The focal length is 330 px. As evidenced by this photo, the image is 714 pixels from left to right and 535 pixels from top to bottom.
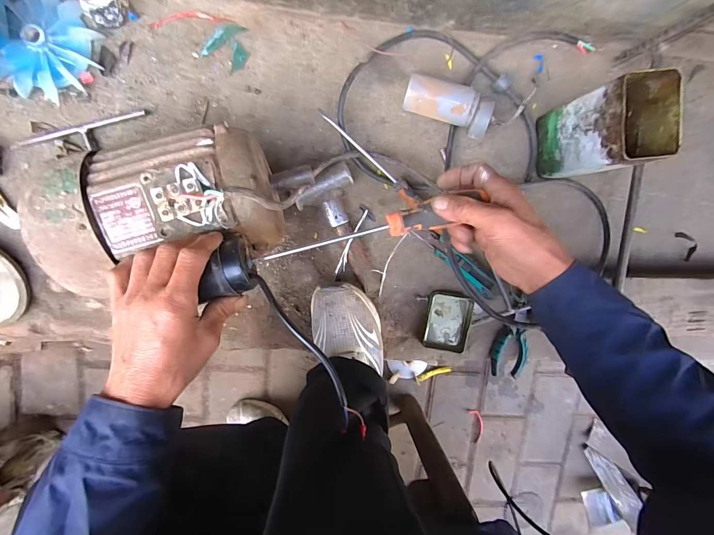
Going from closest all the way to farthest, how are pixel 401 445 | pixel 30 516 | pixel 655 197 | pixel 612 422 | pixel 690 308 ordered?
pixel 30 516
pixel 612 422
pixel 690 308
pixel 655 197
pixel 401 445

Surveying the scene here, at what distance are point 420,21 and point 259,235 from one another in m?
0.389

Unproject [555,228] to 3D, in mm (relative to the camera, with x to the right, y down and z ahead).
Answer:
(328, -65, 552)

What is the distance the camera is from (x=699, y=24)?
1.366 ft

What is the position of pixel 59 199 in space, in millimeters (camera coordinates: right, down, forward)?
(-292, -66, 327)

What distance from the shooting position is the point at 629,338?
0.281 meters

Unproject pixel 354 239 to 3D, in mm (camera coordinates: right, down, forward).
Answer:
(-4, -43, 508)

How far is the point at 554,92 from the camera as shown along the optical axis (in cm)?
53.7

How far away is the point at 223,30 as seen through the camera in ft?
1.535

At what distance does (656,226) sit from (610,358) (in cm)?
45.6

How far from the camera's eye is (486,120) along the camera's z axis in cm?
46.4

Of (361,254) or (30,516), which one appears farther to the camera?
(361,254)

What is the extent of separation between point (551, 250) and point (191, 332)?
324mm

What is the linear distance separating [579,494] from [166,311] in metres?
1.096

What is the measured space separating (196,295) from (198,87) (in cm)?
35.1

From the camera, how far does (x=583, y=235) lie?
1.834ft

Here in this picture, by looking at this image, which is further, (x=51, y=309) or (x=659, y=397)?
(x=51, y=309)

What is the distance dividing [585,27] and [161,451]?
2.389ft

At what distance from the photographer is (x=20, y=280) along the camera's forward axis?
19.56 inches

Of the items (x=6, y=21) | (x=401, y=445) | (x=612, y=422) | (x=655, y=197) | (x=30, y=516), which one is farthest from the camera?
(x=401, y=445)

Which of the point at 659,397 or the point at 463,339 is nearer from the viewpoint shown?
the point at 659,397

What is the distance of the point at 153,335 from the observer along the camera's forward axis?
0.269 metres

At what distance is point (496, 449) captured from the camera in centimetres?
83.8
